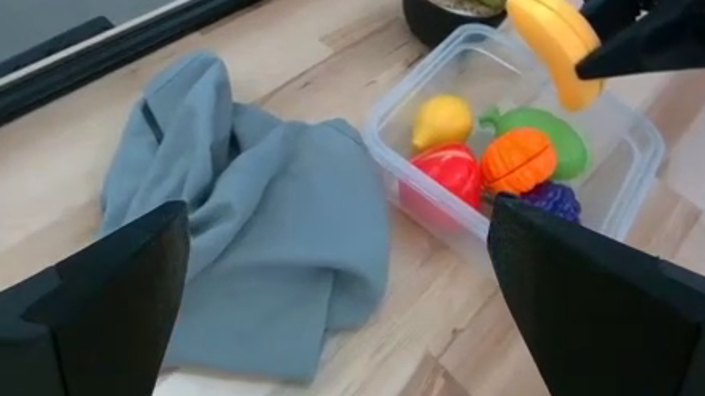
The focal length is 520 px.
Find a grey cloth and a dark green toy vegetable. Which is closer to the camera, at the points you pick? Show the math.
Grey cloth: pixel (273, 178), depth ≈ 34.1 cm
Dark green toy vegetable: pixel (519, 117), depth ≈ 39.3 cm
Compare the depths: 34.1 < 39.3
Answer: grey cloth
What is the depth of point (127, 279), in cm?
7.7
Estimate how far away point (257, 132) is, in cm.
37.7
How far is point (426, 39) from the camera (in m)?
0.485
